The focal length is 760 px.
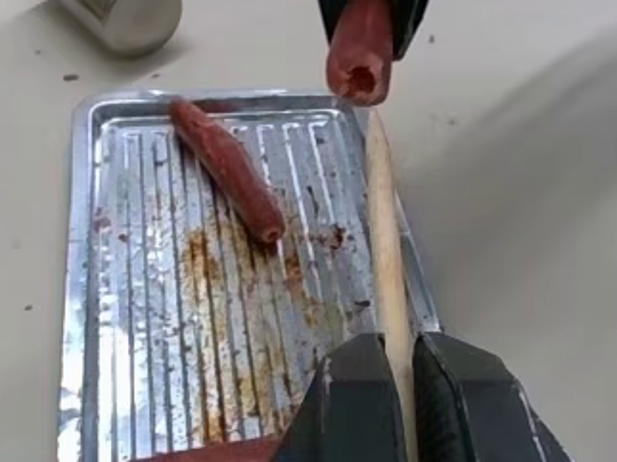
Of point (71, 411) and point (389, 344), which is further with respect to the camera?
point (71, 411)

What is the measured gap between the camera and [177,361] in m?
0.27

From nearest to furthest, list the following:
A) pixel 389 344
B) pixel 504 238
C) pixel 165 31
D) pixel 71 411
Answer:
pixel 389 344
pixel 71 411
pixel 504 238
pixel 165 31

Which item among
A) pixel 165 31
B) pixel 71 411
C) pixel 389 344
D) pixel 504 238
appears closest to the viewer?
pixel 389 344

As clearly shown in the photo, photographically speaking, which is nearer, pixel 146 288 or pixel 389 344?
pixel 389 344

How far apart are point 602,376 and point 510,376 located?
0.728ft

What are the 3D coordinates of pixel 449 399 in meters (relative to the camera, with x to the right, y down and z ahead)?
(0.014, 0.017, 0.075)

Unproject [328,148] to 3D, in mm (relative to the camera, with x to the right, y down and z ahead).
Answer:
(8, -37, 353)

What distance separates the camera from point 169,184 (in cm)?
33.4

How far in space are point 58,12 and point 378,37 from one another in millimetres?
310

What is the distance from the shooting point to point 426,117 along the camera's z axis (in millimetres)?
383

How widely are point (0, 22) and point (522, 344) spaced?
0.33 meters

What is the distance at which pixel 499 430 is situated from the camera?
69mm

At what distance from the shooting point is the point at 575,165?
359 millimetres

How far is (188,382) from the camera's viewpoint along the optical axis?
0.878 ft

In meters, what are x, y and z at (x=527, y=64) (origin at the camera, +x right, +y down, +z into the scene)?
(0.118, -0.090, 0.417)

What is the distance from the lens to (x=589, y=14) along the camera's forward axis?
1.479 feet

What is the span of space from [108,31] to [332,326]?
201 millimetres

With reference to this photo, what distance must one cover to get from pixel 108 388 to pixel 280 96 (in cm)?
16.9

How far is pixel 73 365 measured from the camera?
26.4 cm

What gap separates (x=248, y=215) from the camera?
307 mm

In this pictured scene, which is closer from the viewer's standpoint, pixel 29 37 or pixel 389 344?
pixel 389 344
